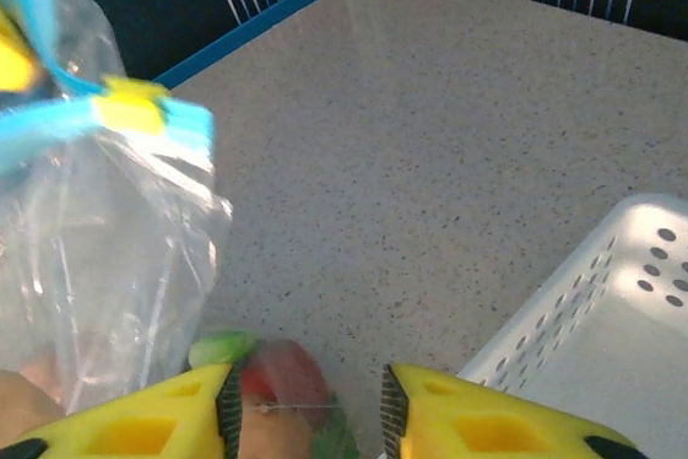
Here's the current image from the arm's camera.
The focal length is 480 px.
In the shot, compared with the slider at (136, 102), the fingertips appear lower.
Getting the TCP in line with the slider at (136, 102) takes 4.4 cm left and 4.3 cm up.
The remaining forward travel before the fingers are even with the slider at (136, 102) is 5.2 cm.
